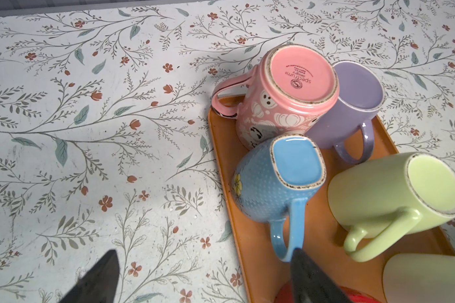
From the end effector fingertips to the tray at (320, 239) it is 24.3 centimeters.
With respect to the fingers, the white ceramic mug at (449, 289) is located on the right.
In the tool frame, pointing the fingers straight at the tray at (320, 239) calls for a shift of 14.7 centimeters to the right and 14.4 centimeters down.
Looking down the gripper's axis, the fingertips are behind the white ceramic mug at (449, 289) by 5.3 centimeters.
